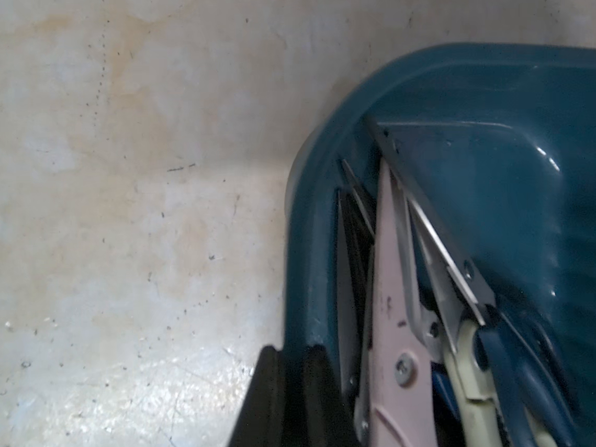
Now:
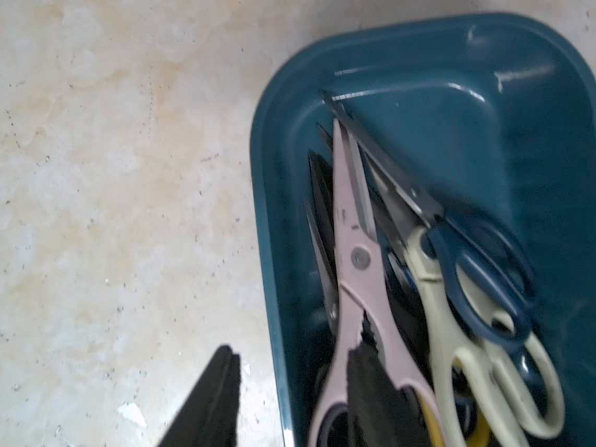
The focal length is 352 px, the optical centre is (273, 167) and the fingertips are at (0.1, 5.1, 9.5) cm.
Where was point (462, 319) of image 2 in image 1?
out of view
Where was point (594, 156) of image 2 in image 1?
out of view
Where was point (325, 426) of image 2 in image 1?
out of view
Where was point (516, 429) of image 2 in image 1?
out of view
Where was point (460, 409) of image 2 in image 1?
out of view
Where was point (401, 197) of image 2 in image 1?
[452, 278]
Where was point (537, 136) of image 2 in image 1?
out of view
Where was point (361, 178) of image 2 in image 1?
[409, 250]
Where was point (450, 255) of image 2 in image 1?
[508, 367]
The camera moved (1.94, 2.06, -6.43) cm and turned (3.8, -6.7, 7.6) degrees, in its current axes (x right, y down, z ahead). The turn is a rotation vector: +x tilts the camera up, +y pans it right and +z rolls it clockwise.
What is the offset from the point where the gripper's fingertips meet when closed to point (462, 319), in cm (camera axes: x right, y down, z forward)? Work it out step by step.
Match in image 1: out of view, so can't triangulate
Depth ≈ 17.9 cm
Right of the camera ≈ 9.6 cm
Down from the camera ≈ 7.2 cm
From the fingertips = (right, down, depth) - fingertips = (9.6, 7.2, 17.9) - (0.1, 5.1, 9.5) = (9.5, 2.1, 8.4) cm
Would closing now pinch that exact spot? no
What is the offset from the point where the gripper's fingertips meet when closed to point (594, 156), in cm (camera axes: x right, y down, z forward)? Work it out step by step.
Match in image 1: out of view, so can't triangulate
Depth ≈ 16.0 cm
Right of the camera = (x - centre x) * depth / focal length = (594 - 273) * 16.0 / 352 = 14.6 cm
Down from the camera = (y - centre y) * depth / focal length = (156 - 167) * 16.0 / 352 = -0.5 cm
From the fingertips = (right, down, depth) - fingertips = (14.6, -0.5, 16.0) - (0.1, 5.1, 9.5) = (14.5, -5.6, 6.5) cm
Would closing now pinch that exact spot? no
